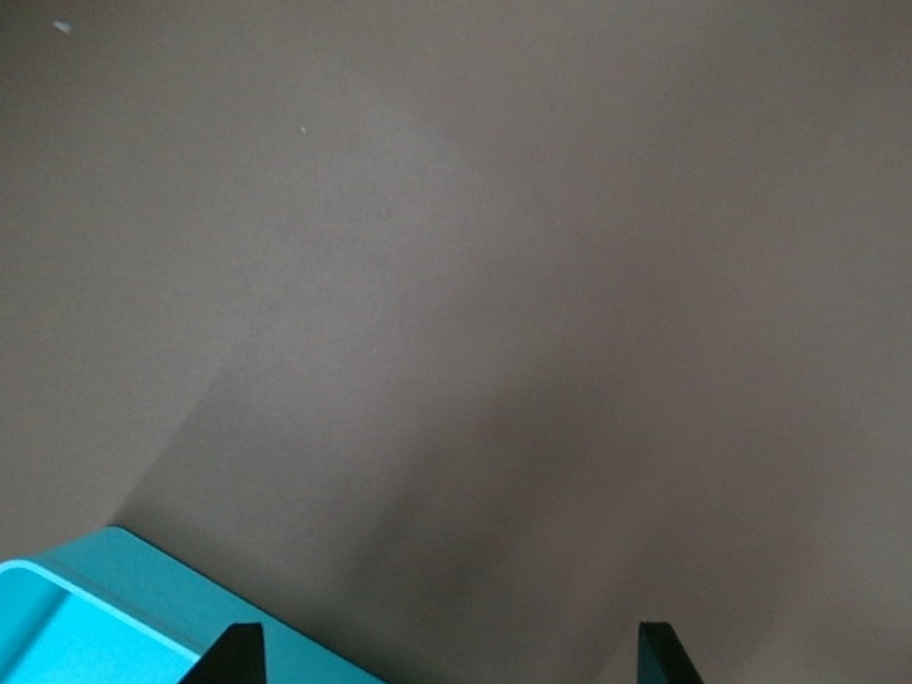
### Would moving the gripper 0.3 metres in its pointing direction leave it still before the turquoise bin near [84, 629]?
no

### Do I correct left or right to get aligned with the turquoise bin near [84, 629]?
left

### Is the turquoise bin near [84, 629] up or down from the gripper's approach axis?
down

